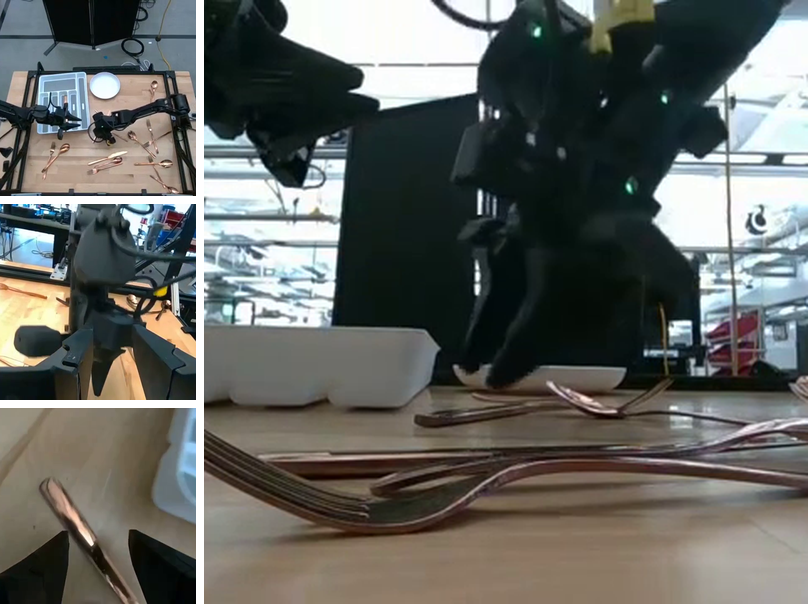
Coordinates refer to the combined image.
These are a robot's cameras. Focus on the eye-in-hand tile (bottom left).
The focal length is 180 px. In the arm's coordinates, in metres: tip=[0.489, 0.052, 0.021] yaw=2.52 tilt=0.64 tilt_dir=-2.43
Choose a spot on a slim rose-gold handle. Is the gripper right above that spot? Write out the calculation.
Slim rose-gold handle: at (68, 519)
Going straight down, the gripper lands at: (90, 539)
Offset right in the picture ≈ -0.016 m
Offset up in the picture ≈ 0.014 m
Picture right, in the arm's axes = (cos(yaw), sin(yaw)) = (cos(2.52), sin(2.52)) = (-0.813, 0.582)
Picture up, in the arm's axes = (-sin(yaw), cos(yaw)) = (-0.582, -0.813)
Move = offset right * picture right + offset up * picture up = -0.016 * (-0.813, 0.582) + 0.014 * (-0.582, -0.813) = (0.005, -0.021) m
Target = tip + move = (0.489, 0.052) + (0.005, -0.021) = (0.494, 0.031) m
Distance to move = sqrt(0.005^2 + (-0.021)^2) = 0.022 m
Lined up (within 0.02 m)? 0.022 >= 0.02, so no
